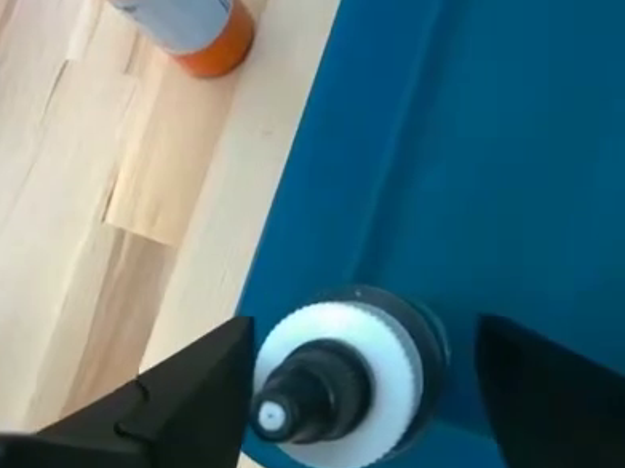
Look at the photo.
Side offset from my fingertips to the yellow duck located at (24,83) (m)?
Not in frame.
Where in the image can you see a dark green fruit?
No dark green fruit in this image.
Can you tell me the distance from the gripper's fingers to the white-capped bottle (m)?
0.035 metres.
